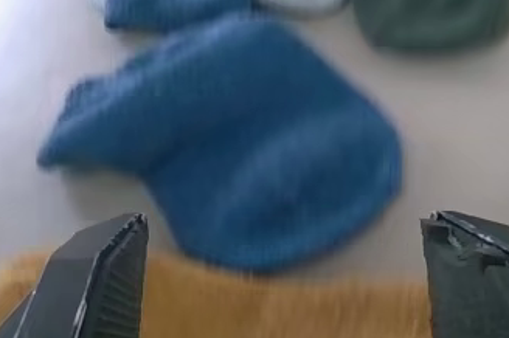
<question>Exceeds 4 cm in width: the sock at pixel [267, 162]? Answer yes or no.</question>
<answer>yes</answer>
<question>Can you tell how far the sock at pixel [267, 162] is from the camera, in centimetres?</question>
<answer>around 19.8 cm</answer>
